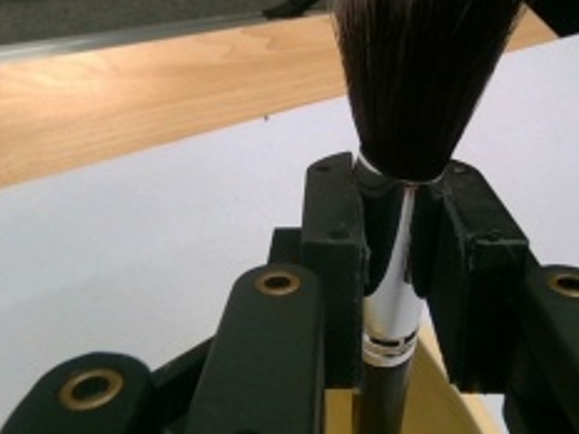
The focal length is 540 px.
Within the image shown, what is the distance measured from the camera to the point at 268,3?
1.604 meters

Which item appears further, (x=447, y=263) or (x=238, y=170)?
(x=238, y=170)

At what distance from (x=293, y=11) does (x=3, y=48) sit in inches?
30.62

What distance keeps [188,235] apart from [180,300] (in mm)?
37

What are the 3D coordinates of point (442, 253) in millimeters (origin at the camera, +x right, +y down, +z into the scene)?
(25, 6, 88)

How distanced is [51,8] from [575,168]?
1.332 m

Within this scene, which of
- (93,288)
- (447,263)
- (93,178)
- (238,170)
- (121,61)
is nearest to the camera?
(447,263)

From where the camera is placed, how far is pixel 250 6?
157.1 cm

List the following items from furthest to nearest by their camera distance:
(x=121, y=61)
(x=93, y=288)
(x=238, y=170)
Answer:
(x=121, y=61) > (x=238, y=170) > (x=93, y=288)

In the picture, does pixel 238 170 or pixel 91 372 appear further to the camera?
pixel 238 170

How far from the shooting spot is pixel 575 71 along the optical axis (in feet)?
1.625

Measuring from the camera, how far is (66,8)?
136.8 centimetres

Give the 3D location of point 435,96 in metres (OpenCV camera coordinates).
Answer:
(0.023, -0.019, 0.082)

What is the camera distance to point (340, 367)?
0.276ft

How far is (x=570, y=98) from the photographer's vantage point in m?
0.467

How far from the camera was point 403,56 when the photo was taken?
8.0 cm

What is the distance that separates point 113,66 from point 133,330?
7.76 inches

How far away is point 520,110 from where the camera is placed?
17.12 inches

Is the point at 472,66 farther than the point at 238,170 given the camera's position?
No

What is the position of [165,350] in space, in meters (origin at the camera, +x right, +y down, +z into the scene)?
(-0.055, 0.060, 0.252)

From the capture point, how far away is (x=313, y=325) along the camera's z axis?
67 millimetres

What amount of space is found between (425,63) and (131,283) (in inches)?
8.53

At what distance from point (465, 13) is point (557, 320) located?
0.145ft
